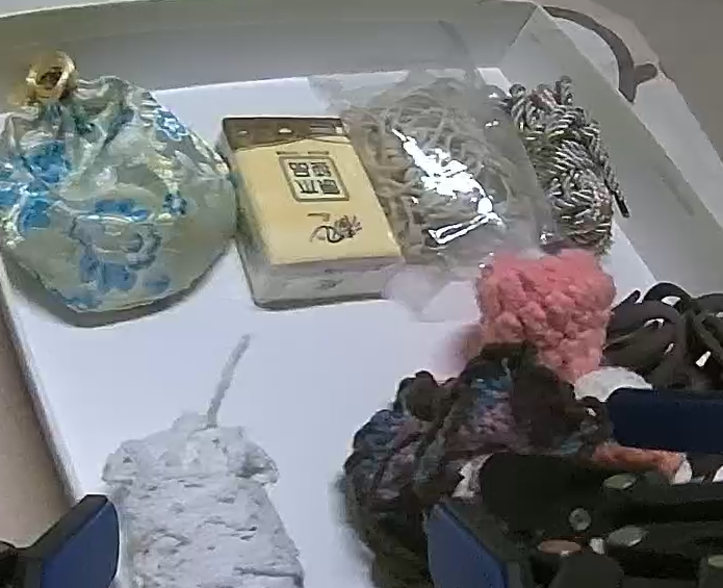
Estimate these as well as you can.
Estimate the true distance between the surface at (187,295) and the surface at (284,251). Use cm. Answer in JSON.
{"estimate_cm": 3.9}
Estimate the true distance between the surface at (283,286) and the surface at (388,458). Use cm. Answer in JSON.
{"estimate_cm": 7.8}
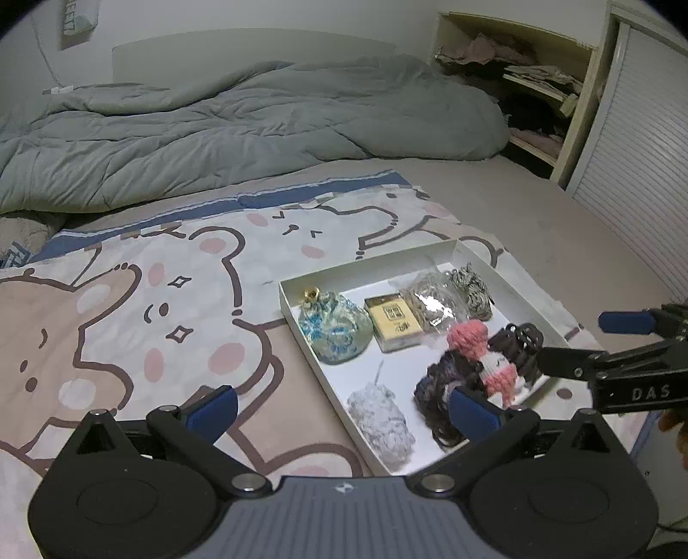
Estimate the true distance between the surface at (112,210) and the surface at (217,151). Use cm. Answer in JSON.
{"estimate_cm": 29.1}
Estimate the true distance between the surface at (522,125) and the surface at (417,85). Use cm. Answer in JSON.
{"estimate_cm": 50.9}
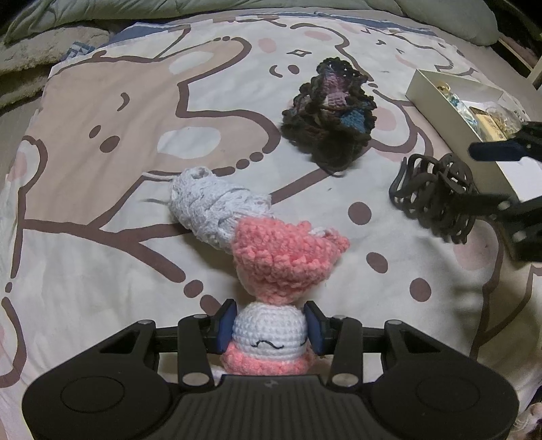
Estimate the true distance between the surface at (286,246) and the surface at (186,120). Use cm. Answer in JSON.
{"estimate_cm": 19.9}
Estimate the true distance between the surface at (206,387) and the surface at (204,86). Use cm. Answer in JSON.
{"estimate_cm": 31.0}
